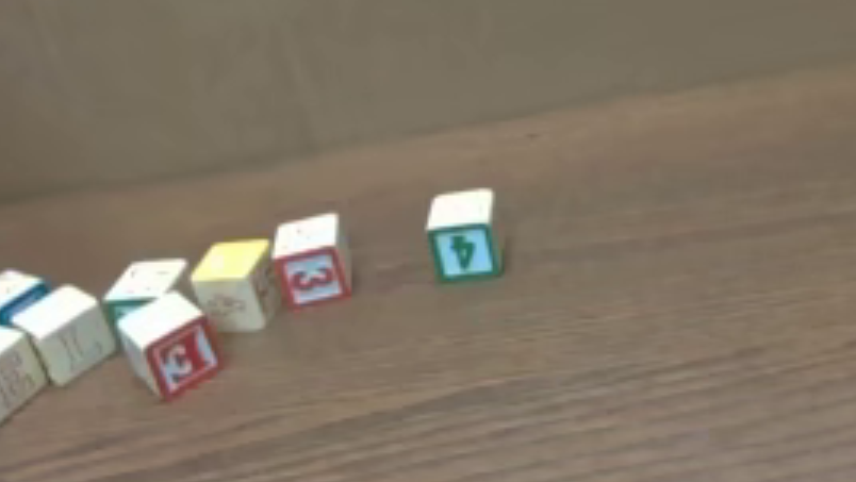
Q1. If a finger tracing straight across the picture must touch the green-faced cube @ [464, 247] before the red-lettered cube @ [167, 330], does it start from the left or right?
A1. right

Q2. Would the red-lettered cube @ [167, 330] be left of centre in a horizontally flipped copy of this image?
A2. no

